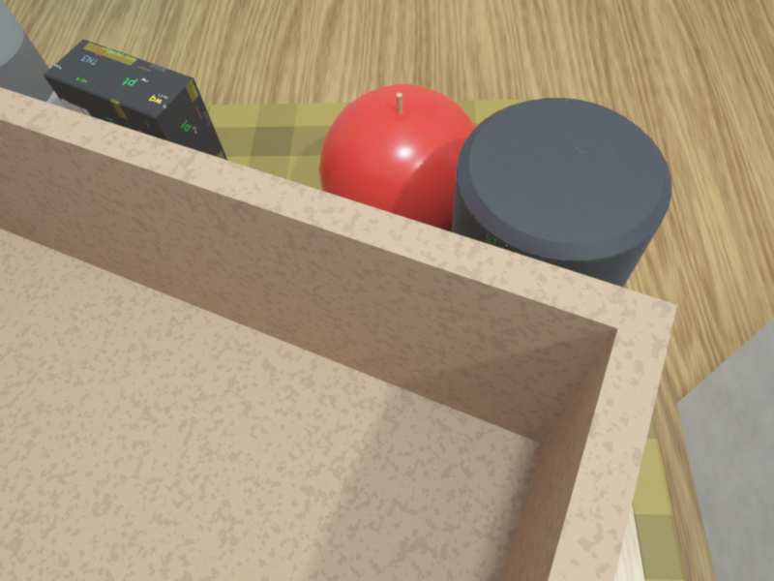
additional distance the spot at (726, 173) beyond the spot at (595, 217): 91 cm
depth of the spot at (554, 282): 17 cm
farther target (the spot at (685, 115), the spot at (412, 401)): The spot at (685, 115)
